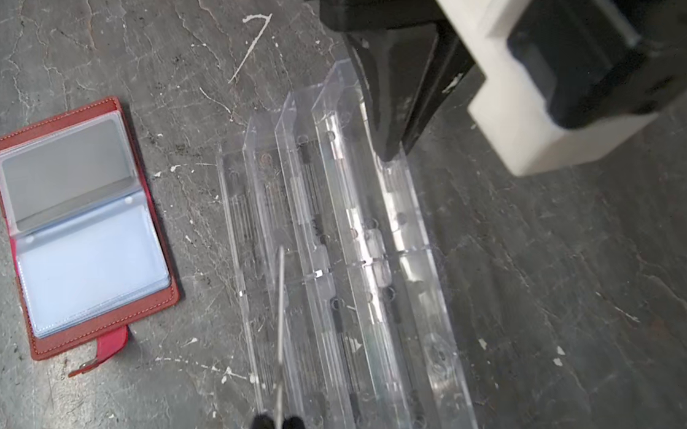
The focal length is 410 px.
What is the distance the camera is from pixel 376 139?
0.728ft

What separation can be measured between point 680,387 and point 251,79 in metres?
0.369

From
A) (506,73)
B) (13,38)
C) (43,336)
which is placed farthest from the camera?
(13,38)

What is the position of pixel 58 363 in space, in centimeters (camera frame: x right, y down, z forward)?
(-19.5, 9.6, 26.1)

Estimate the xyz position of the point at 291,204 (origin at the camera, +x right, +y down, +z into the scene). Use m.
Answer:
(-0.041, -0.007, 0.309)

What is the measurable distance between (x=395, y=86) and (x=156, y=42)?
0.781ft

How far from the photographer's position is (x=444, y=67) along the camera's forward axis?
18.5cm

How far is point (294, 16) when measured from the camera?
1.130ft

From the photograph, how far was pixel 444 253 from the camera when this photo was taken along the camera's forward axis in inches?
12.63

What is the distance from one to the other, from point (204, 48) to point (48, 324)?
0.227 metres

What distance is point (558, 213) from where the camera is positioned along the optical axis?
0.341 m

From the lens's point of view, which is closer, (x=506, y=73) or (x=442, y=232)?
(x=506, y=73)

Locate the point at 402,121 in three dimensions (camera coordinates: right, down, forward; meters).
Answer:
(0.026, -0.041, 0.202)

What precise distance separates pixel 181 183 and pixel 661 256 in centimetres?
36.0

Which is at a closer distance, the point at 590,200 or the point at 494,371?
the point at 494,371

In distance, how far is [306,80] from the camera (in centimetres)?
33.3

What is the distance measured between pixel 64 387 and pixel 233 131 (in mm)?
206

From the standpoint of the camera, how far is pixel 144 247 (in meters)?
0.277

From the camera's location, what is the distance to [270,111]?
32.2 cm

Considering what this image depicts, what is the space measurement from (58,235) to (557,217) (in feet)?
1.201

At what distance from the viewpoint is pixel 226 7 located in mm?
337

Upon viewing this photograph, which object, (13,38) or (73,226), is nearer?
(73,226)

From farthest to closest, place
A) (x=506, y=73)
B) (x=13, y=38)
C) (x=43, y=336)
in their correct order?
(x=13, y=38) → (x=43, y=336) → (x=506, y=73)
